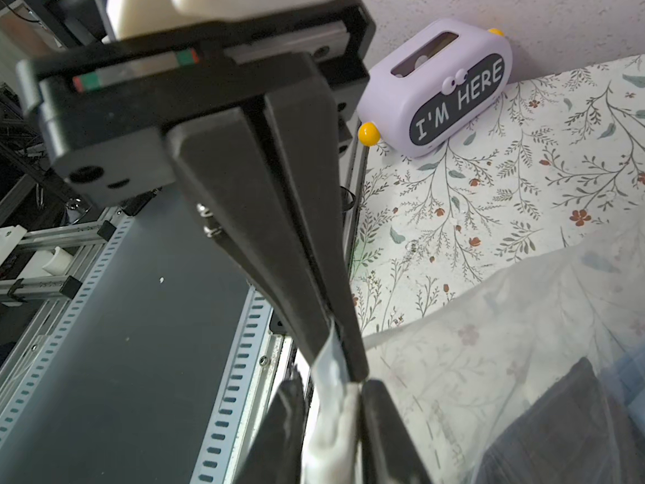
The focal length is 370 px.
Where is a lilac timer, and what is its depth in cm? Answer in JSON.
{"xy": [437, 82], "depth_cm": 46.4}
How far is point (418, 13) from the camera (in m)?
0.562
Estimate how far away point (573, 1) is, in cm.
51.2
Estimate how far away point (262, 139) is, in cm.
10.1
